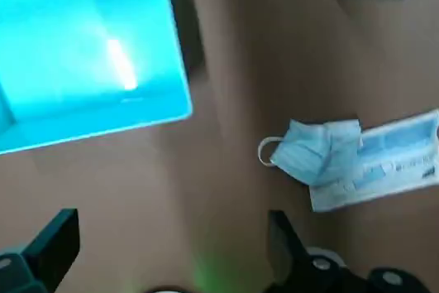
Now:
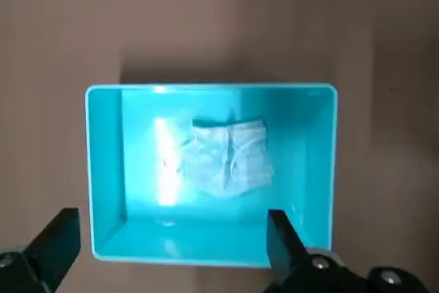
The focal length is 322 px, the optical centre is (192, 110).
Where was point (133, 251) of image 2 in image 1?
[14, 144]
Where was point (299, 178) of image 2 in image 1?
[169, 40]
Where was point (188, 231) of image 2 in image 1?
[74, 117]
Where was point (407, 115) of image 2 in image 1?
out of view
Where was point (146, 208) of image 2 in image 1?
[32, 106]
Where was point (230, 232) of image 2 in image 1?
[113, 108]
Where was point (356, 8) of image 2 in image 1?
out of view
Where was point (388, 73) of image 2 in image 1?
out of view
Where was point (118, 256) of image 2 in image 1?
out of view
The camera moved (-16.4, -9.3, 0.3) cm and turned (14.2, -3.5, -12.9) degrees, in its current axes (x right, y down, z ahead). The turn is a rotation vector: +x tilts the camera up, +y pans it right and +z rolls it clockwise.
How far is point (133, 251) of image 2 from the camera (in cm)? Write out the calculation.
In image 1: (14, 144)
Lens distortion: small
With the camera's turn undone = (14, 144) rotated by (-14.2, 3.5, 12.9) degrees = (20, 185)
Parallax in x = 20 - 133 = -113 px
Pixels from centre = 20 - 192 = -172 px
Depth = (focal length × move right - pixels from centre × move ahead) / parallax = (322 × (-16.4) - (-172) × 0.3) / (-113) = (-5280.8 - (-51.6)) / (-113) = -5229.2 / (-113) = 46.3 cm
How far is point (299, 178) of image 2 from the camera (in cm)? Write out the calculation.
In image 1: (169, 40)
Lens distortion: small
With the camera's turn undone = (169, 40) rotated by (-14.2, 3.5, 12.9) degrees = (196, 119)
Parallax in x = 196 - 299 = -103 px
Pixels from centre = 196 - 192 = 4 px
Depth = (focal length × move right - pixels from centre × move ahead) / parallax = (322 × (-16.4) - 4 × 0.3) / (-103) = (-5280.8 - 1.2) / (-103) = -5282 / (-103) = 51.3 cm
